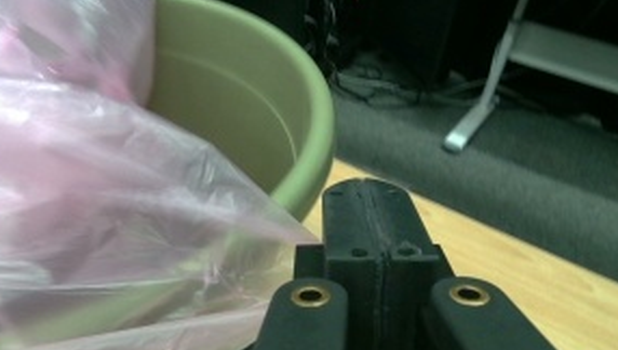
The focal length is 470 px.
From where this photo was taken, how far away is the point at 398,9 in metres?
approx. 1.82 m

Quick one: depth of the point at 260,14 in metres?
approx. 1.56 m

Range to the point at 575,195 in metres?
approx. 1.54 m

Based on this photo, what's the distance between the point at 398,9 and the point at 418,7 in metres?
approx. 0.13 m

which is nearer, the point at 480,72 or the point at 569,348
the point at 569,348

